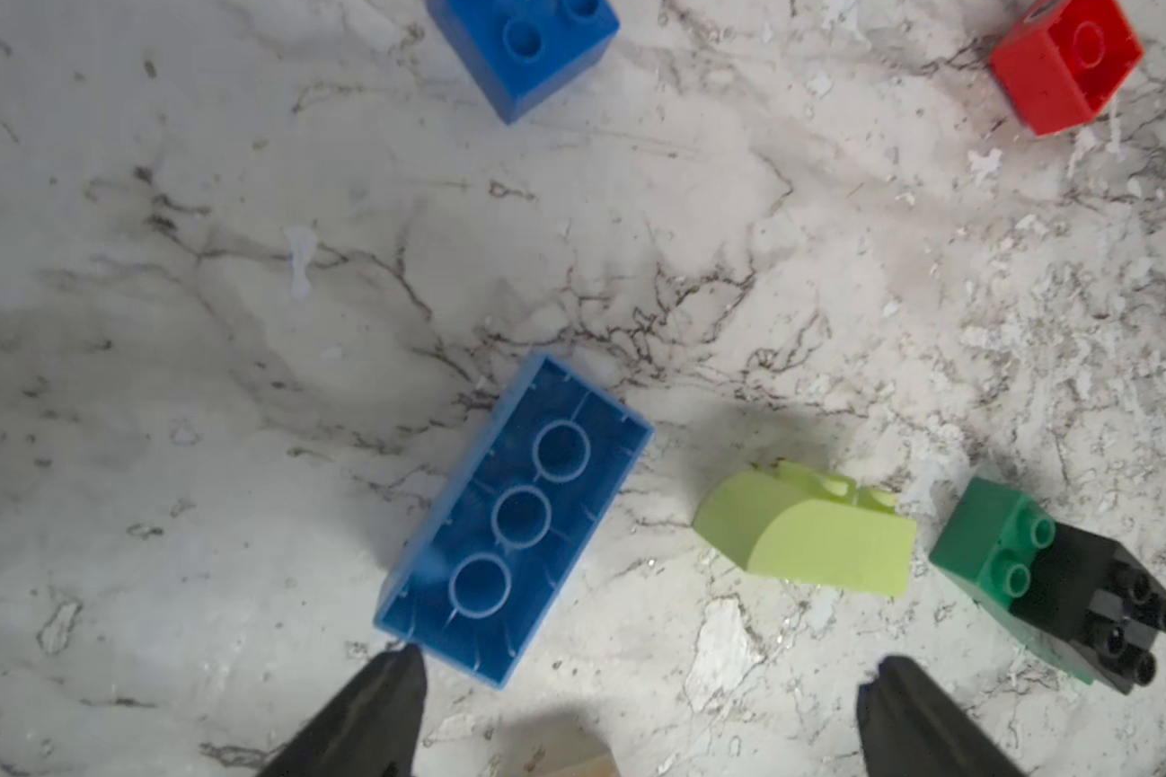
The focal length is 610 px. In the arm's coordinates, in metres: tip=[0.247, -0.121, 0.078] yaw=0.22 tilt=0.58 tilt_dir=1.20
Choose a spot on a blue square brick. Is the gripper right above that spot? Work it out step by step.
Blue square brick: at (517, 4)
Where the gripper would land: (572, 577)
Offset right in the picture ≈ -0.011 m
Offset up in the picture ≈ 0.119 m
Picture right, in the arm's axes = (cos(yaw), sin(yaw)) = (cos(0.22), sin(0.22)) = (0.976, 0.218)
Picture up, in the arm's axes = (-sin(yaw), cos(yaw)) = (-0.218, 0.976)
Move = offset right · picture right + offset up · picture up = -0.011 · (0.976, 0.218) + 0.119 · (-0.218, 0.976) = (-0.037, 0.114) m
Goal = tip + move = (0.247, -0.121) + (-0.037, 0.114) = (0.210, -0.007) m
Distance to move = √((-0.037)² + 0.114²) = 0.120 m
Lined up (within 0.02 m)? 0.120 ≥ 0.02, so no
